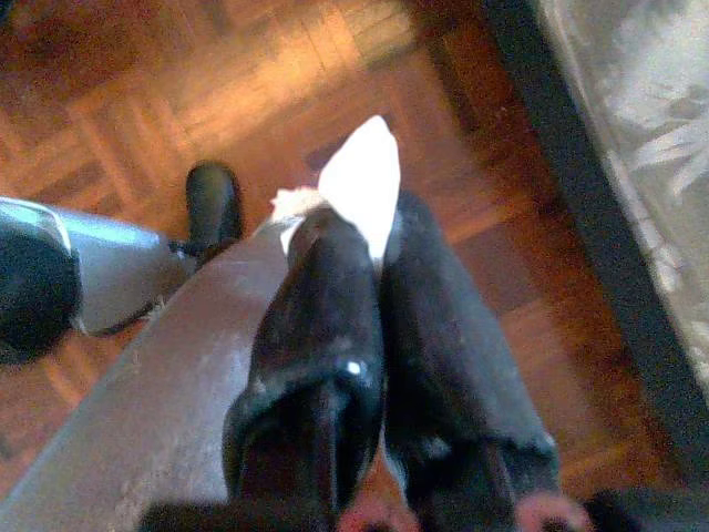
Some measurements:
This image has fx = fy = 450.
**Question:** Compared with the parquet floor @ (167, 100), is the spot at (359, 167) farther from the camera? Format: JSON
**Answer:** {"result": false}

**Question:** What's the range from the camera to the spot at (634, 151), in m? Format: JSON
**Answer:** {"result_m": 0.42}

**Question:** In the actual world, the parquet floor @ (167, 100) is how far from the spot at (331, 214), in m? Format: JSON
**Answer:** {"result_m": 0.61}

